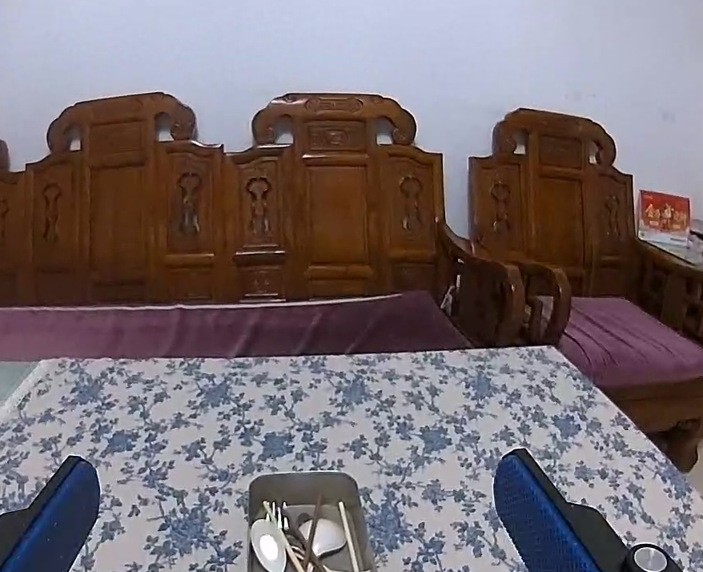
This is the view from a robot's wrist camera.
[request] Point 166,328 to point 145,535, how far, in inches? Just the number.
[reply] 34.0
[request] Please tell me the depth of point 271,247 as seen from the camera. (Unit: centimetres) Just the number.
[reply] 151.8
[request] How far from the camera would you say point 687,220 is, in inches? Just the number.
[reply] 65.6
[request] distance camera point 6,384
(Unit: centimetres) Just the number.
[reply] 74.1
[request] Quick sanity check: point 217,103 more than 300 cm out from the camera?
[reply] Nope
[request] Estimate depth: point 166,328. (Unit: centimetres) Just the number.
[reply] 127.1
